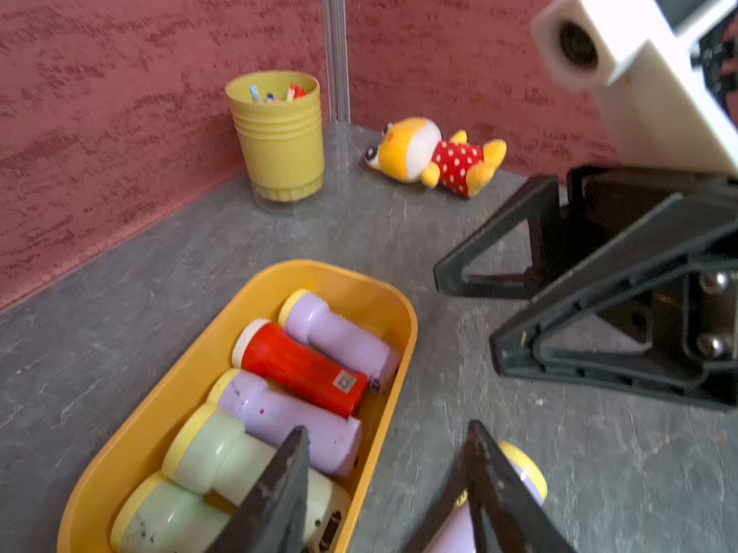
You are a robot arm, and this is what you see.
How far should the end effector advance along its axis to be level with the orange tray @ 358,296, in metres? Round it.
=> 0.22m.
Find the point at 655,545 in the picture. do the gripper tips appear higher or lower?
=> The gripper tips are higher in the picture.
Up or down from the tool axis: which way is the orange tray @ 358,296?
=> Move the gripper down.
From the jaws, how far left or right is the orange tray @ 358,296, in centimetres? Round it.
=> Estimate: 3cm to the left.
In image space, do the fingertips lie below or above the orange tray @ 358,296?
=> The fingertips appear below the orange tray @ 358,296 in the photo.
